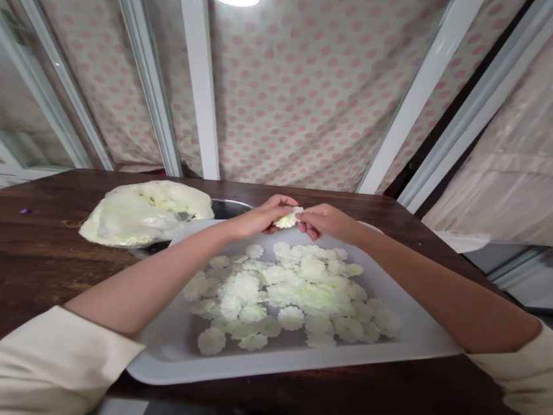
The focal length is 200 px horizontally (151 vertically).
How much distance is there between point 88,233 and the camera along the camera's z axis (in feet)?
1.26

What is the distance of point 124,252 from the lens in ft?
1.22

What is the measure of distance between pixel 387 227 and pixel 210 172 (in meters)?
0.63

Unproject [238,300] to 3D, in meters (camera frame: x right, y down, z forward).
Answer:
(-0.054, 0.173, 0.281)

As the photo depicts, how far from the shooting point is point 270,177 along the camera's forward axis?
33.38 inches

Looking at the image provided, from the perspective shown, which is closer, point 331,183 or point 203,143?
point 203,143

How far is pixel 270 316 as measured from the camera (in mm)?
277

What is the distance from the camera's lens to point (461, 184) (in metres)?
0.69

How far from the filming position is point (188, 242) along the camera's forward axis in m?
0.23

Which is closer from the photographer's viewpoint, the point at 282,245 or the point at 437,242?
the point at 282,245

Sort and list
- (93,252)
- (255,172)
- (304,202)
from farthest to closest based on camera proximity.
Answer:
(255,172) > (304,202) > (93,252)

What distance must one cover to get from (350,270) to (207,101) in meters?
0.70

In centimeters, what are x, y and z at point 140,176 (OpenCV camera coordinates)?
(-54.1, -16.5, 81.8)

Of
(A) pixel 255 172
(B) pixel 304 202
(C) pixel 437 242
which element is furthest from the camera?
(A) pixel 255 172

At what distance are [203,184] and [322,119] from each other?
523 mm

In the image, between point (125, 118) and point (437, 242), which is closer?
point (437, 242)

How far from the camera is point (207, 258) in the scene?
9.44 inches

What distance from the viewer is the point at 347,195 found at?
30.08 inches

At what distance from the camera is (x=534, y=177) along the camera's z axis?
26.58 inches

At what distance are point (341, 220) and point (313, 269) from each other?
13.1cm

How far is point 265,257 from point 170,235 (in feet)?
0.61

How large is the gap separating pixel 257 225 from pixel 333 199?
0.50m

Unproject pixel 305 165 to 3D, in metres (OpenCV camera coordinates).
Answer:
(0.111, -0.214, 0.789)
